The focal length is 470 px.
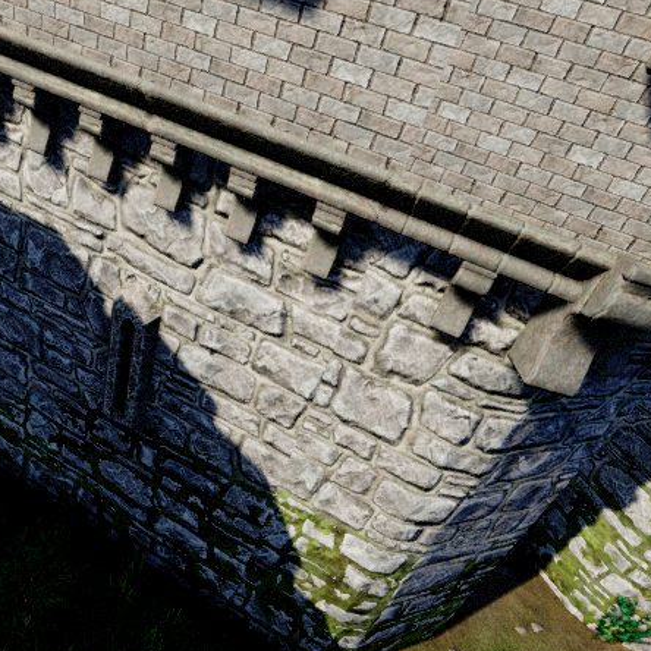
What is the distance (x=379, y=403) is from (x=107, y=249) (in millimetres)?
4173

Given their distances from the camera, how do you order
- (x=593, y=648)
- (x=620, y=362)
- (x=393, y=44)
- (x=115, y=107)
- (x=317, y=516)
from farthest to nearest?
(x=593, y=648), (x=317, y=516), (x=620, y=362), (x=115, y=107), (x=393, y=44)

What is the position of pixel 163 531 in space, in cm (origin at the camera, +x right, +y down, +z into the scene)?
(-299, 376, 841)

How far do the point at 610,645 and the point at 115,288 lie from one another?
12.8 m

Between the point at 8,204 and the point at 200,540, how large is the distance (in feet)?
20.7

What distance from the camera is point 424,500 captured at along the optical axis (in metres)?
6.23

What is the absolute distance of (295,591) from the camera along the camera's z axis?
308 inches

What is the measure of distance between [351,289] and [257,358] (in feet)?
5.46

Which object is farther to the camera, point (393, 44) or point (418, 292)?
point (418, 292)

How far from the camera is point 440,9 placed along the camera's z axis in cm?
360

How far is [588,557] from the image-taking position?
36.7 ft

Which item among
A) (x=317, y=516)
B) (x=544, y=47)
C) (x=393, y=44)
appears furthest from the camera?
(x=317, y=516)

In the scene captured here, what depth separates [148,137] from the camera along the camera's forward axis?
5.32 m

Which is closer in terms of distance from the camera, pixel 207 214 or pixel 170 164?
pixel 170 164

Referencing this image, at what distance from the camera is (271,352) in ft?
19.7

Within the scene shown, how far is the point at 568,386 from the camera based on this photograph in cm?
462

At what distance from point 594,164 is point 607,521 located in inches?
384

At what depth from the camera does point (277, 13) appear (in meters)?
3.93

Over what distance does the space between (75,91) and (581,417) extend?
7.12 meters

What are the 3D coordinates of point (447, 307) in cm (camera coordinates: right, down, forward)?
(122, -19, 490)

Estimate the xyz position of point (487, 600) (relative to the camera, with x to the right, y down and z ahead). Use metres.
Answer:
(3.56, 6.14, 11.04)

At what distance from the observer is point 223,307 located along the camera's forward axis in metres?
5.97

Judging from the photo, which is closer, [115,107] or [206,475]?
[115,107]
